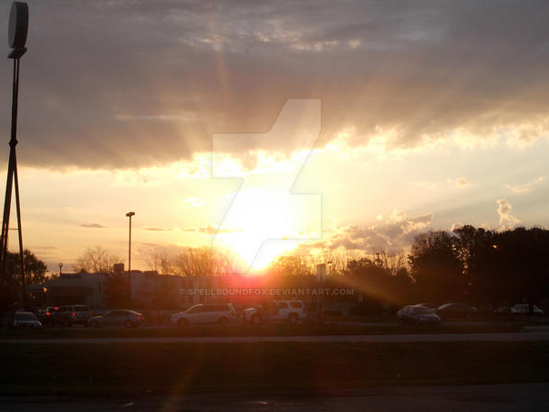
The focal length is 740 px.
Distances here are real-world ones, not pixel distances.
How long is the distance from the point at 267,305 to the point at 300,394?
139ft

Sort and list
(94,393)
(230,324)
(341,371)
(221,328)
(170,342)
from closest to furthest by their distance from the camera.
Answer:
1. (94,393)
2. (341,371)
3. (170,342)
4. (221,328)
5. (230,324)

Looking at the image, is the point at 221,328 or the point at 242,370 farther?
the point at 221,328

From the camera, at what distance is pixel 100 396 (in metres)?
16.7

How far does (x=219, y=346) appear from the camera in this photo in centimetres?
2459

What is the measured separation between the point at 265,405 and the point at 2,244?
3828 cm

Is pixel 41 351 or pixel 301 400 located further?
pixel 41 351

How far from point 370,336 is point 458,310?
37.6m

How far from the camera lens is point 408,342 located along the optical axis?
2679cm

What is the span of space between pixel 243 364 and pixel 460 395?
25.2 feet

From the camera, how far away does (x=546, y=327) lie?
1714 inches

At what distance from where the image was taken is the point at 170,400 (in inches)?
620

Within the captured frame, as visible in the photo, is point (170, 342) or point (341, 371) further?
point (170, 342)

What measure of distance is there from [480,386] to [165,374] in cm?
850

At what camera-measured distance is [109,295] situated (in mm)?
75783

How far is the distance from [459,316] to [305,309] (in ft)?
57.5

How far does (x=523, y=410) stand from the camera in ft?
46.2

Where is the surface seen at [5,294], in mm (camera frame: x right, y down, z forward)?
(-16703, 5512, 45577)

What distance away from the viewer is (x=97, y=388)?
1775 cm

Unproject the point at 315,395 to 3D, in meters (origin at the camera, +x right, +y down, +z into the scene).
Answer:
(0.93, 4.24, 16.63)

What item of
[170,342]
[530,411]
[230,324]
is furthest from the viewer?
[230,324]

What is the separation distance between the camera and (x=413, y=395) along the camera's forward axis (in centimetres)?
1655

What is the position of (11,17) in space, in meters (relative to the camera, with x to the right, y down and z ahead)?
(-16.17, -11.57, 44.74)
